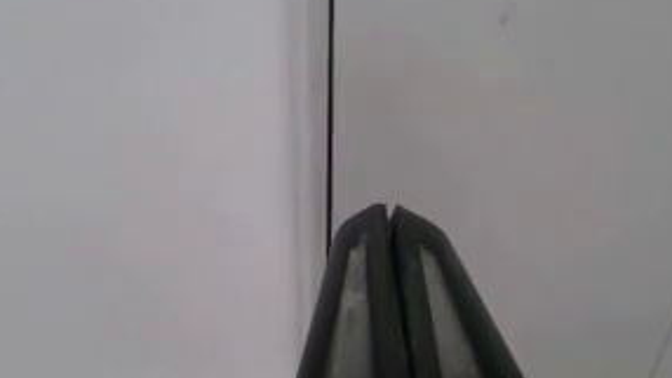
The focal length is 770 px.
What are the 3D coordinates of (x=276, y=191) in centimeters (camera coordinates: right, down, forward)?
(-5.8, 0.4, 74.2)

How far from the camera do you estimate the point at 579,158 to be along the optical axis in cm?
42.7

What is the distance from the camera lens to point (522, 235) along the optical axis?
457mm

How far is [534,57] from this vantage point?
38.5 centimetres

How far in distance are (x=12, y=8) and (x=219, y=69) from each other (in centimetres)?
17.1

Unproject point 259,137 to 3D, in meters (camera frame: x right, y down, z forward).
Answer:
(-0.071, -0.046, 0.711)

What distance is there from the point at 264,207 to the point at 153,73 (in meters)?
0.170

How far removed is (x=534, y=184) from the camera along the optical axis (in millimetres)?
433

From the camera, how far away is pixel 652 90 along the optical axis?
40.6 cm

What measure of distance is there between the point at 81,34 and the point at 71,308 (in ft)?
1.032

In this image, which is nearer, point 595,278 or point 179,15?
point 595,278

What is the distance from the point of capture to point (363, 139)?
1.313 feet

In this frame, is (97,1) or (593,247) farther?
(97,1)

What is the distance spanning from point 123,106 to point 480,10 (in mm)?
406

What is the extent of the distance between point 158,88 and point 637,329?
1.425 feet

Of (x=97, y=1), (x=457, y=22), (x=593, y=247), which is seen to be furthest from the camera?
(x=97, y=1)

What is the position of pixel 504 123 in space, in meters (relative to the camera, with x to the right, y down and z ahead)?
(0.087, -0.033, 0.407)

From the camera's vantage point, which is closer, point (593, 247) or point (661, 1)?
point (661, 1)

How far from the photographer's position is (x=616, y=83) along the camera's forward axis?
0.401 meters

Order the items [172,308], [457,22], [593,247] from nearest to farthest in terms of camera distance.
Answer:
[457,22], [593,247], [172,308]

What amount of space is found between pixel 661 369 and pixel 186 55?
45.3cm

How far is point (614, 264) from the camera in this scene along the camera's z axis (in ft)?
1.578

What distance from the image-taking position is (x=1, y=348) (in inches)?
32.93
